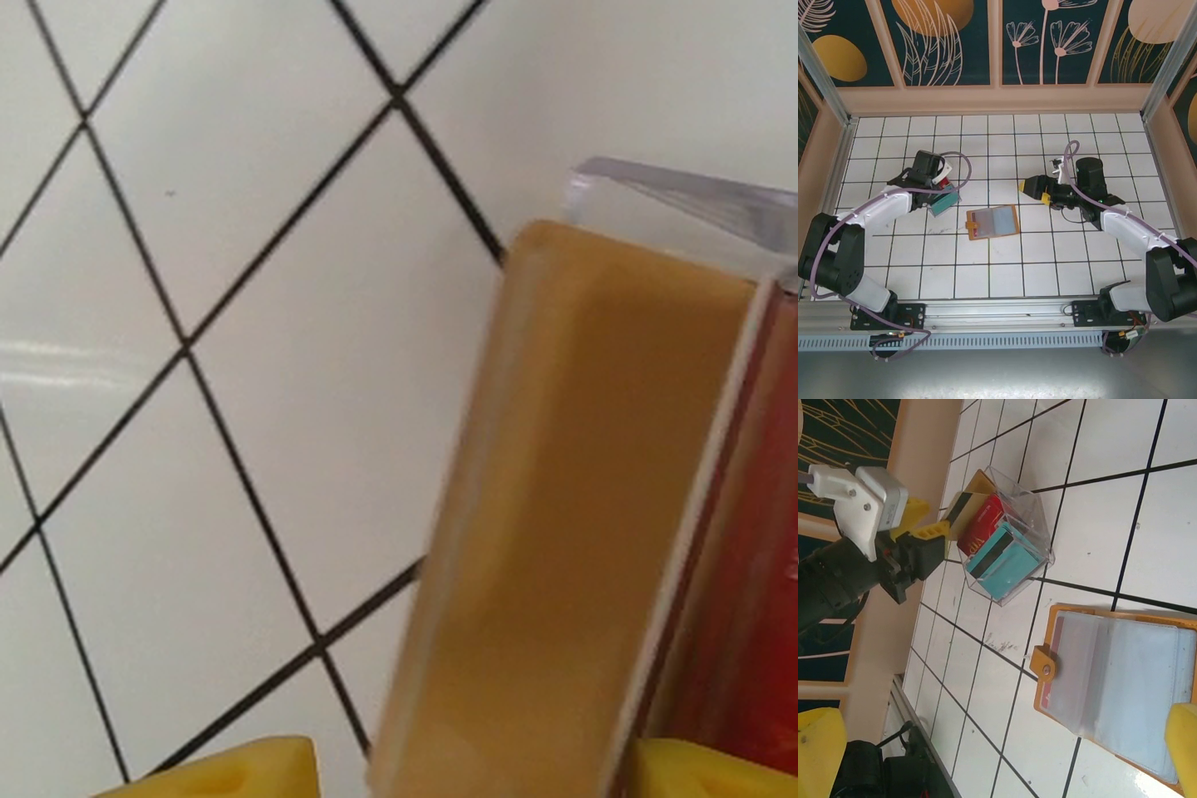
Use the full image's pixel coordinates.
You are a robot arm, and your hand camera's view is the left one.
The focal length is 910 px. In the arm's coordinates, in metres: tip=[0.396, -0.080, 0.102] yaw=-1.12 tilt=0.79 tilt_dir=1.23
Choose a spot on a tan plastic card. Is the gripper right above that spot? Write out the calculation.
Tan plastic card: pixel (555, 514)
Spot straight below the gripper: (614, 720)
Gap right in the picture ≈ -0.006 m
Gap up in the picture ≈ 0.027 m
Picture right, in the arm's axes = (cos(yaw), sin(yaw)) = (cos(-1.12), sin(-1.12)) = (0.436, -0.900)
Picture up, in the arm's axes = (-sin(yaw), cos(yaw)) = (0.900, 0.436)
Move = gap right * picture right + gap up * picture up = -0.006 * (0.436, -0.900) + 0.027 * (0.900, 0.436) = (0.022, 0.017) m
Goal = tip + move = (0.396, -0.080) + (0.022, 0.017) = (0.418, -0.063) m
Length of the move = sqrt(0.022^2 + 0.017^2) = 0.028 m
Lined up (within 0.02 m)? 0.028 >= 0.02, so no
